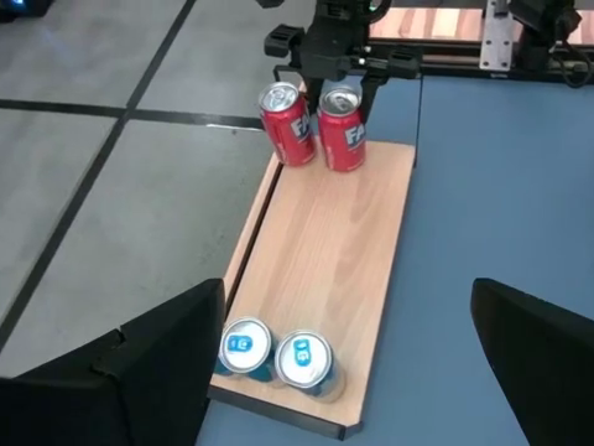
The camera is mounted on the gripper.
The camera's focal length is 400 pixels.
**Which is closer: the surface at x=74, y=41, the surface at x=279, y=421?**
The surface at x=279, y=421.

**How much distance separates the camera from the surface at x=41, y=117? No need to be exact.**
2.3 m.

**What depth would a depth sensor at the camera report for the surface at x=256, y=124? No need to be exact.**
1.9 m.

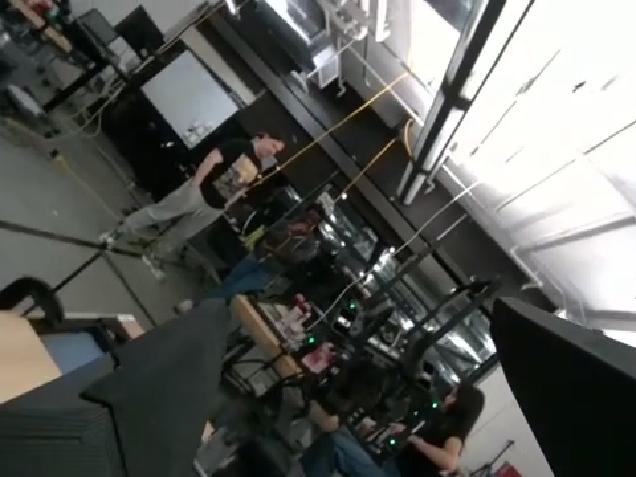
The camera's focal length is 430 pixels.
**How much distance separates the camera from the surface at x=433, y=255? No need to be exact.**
4.6 m.

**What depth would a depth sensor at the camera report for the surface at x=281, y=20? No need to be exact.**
4.5 m.

